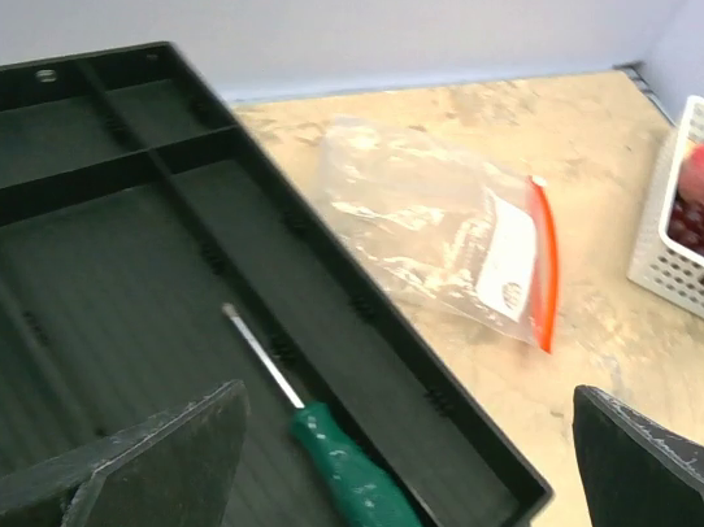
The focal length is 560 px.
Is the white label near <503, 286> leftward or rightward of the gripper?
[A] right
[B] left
A
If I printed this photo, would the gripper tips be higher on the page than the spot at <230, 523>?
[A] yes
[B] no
A
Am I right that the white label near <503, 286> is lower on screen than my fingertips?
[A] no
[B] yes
A
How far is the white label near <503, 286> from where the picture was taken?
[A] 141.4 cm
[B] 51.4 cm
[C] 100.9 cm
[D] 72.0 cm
B
